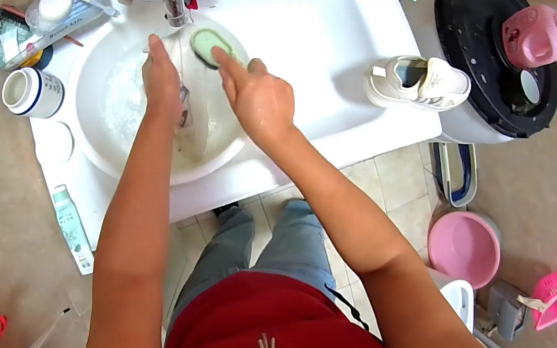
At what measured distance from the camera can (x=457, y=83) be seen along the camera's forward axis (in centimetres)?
50.7

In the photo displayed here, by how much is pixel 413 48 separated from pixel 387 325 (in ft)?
1.765

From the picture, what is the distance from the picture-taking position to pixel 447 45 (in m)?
0.616

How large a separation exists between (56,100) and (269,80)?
15.84 inches

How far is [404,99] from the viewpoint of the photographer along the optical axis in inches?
19.70

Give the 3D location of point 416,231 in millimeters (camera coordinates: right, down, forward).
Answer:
(784, 306, 1514)

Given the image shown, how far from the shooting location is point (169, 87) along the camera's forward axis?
372mm

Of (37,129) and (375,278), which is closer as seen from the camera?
(375,278)

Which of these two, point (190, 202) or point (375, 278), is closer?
point (375, 278)

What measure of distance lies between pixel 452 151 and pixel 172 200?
4.682 ft

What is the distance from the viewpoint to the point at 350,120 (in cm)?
66.1

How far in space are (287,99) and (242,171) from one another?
195 mm

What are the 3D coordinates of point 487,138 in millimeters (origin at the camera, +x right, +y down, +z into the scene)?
(637, -123, 727)

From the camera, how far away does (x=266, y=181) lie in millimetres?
525

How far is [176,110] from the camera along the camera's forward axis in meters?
0.391

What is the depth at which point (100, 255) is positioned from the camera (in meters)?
0.286

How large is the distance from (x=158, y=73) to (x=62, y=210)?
32.4 cm

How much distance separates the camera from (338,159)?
60.9 cm

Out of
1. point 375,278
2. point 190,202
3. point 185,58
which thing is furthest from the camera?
point 190,202

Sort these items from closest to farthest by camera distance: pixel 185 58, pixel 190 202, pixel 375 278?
pixel 375 278 < pixel 185 58 < pixel 190 202

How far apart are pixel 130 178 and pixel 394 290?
334mm

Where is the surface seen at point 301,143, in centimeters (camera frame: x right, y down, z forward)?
(2.9, -3.9, 37.1)
